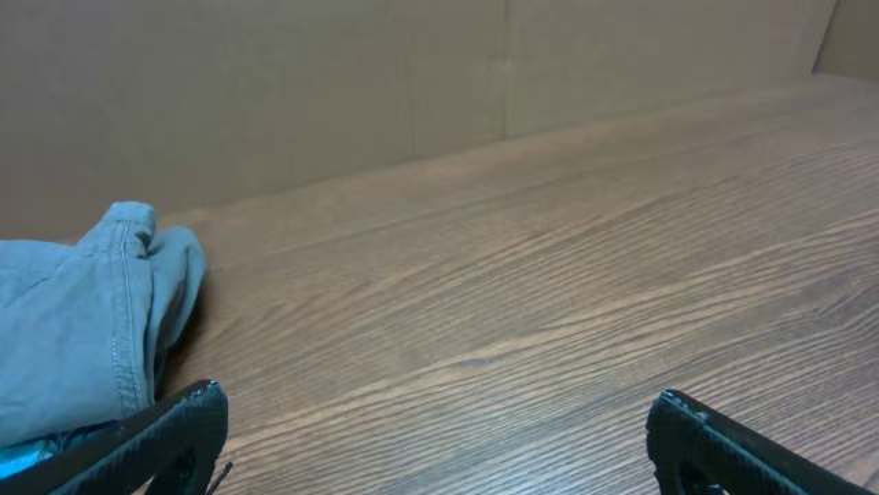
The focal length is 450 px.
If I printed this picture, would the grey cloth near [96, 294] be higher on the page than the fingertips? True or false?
True.
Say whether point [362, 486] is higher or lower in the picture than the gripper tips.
Lower.
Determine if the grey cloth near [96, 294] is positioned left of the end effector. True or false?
True.
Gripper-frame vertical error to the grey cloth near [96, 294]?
7 centimeters down.
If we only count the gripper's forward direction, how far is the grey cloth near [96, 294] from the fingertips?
About 16 centimeters.
